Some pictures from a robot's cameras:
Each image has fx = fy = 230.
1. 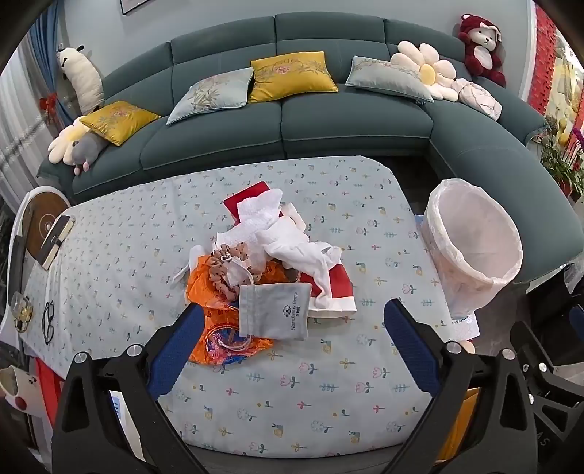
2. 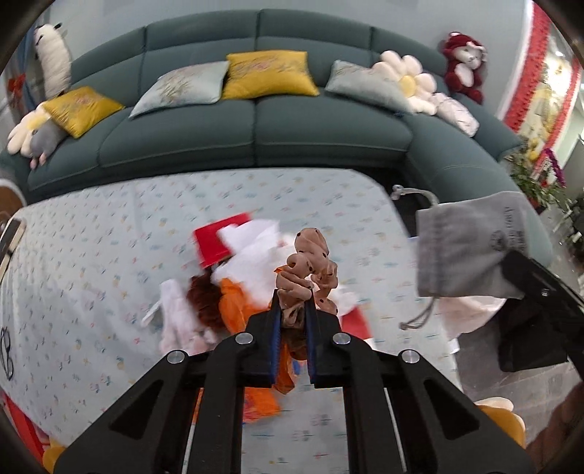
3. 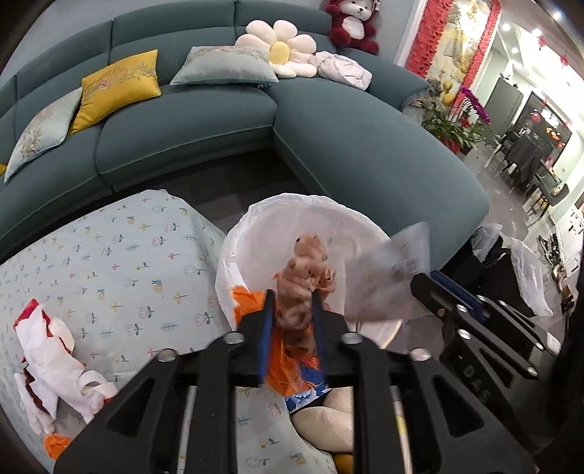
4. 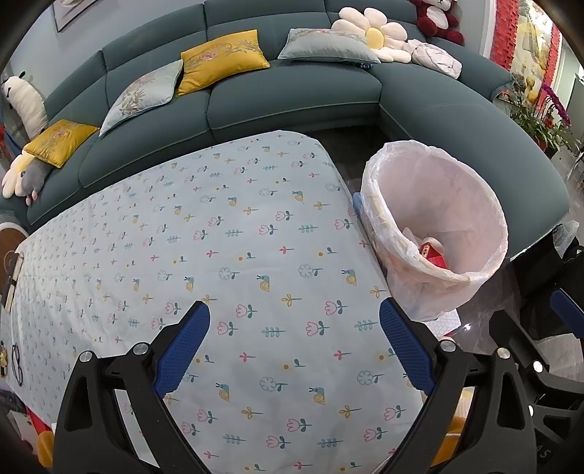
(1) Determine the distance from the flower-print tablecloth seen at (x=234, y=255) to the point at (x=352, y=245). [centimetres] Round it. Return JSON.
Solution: {"answer_cm": 14}
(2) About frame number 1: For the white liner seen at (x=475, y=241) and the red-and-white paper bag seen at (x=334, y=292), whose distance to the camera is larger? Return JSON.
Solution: {"answer": "white liner"}
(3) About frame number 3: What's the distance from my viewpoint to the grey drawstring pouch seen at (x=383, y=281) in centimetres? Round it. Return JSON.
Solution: {"answer_cm": 17}
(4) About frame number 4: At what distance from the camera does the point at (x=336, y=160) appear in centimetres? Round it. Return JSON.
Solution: {"answer_cm": 98}
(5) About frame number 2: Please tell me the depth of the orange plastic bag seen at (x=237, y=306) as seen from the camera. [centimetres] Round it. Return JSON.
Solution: {"answer_cm": 20}
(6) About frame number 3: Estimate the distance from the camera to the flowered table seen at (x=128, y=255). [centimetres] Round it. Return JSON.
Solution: {"answer_cm": 26}
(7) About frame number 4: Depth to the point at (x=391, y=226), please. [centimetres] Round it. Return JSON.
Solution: {"answer_cm": 24}
